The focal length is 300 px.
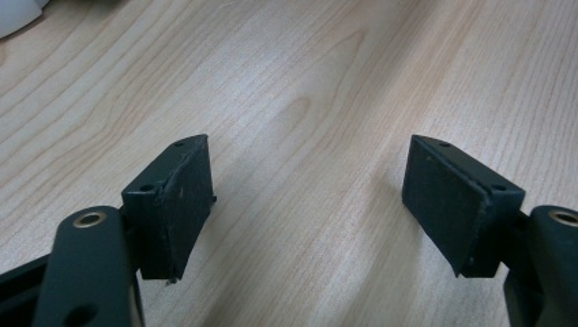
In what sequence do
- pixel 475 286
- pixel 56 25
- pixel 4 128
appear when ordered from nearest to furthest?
pixel 475 286, pixel 4 128, pixel 56 25

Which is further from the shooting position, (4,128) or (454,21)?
(454,21)

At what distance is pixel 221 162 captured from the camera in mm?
110

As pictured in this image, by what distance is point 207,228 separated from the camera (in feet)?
0.327

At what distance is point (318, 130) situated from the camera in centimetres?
11.7

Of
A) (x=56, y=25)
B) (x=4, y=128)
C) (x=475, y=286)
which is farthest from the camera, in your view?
(x=56, y=25)

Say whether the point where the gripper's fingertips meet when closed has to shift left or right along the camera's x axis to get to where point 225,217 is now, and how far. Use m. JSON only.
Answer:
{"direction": "left", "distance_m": 0.032}

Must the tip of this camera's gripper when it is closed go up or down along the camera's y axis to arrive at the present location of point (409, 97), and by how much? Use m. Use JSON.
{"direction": "up", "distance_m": 0.030}

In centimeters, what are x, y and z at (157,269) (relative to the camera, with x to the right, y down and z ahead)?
(-3.1, 2.5, 6.9)

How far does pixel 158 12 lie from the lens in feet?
0.473

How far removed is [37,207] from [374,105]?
0.130 m

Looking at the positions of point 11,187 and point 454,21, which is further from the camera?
point 454,21

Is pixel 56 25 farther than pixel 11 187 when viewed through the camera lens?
Yes

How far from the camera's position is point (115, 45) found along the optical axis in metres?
0.134

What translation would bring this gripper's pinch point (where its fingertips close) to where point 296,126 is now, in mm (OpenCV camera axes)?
(-7, -17, 6)

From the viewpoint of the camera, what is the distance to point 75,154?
111 millimetres

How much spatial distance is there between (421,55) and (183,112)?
0.356 ft

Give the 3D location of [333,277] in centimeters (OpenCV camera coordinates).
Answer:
(1.4, 3.6, 9.3)

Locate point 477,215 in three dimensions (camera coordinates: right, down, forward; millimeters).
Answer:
(40, 11, 63)

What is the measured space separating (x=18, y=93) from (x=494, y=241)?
0.571ft

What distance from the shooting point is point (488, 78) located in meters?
0.129

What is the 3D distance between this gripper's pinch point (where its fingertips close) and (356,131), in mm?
23

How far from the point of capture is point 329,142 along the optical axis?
11.4 centimetres

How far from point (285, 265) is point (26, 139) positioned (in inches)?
4.33

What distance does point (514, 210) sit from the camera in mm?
61

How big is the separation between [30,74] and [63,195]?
0.063m

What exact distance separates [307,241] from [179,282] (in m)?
0.042
